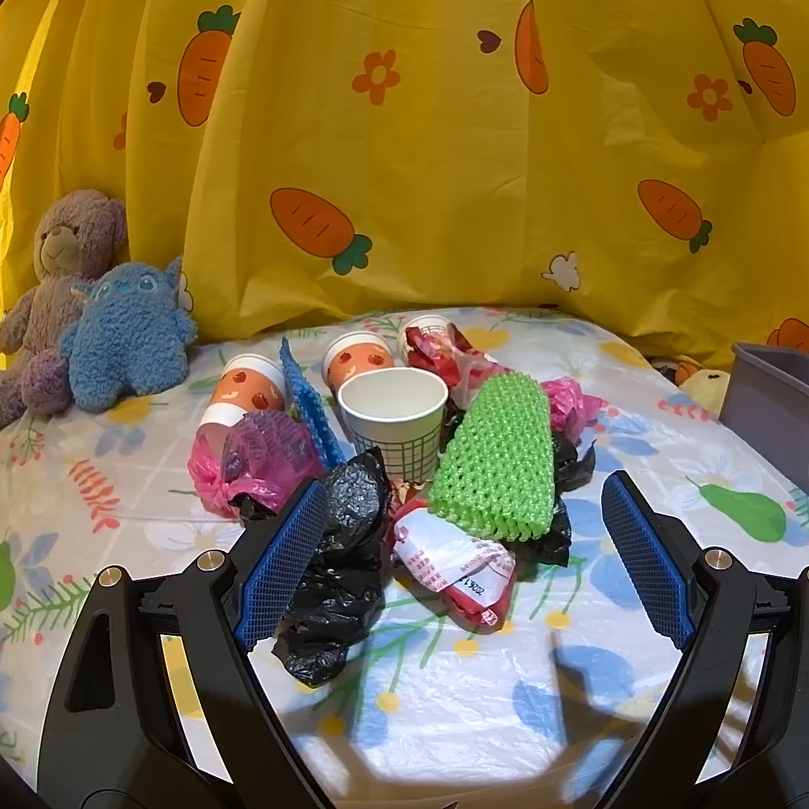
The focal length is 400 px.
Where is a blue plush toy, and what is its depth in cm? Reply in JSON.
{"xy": [131, 337], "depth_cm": 33.6}
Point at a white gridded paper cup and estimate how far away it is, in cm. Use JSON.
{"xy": [391, 407], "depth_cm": 24.2}
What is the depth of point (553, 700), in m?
0.136
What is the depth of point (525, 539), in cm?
18.2
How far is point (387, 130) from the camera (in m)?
0.437
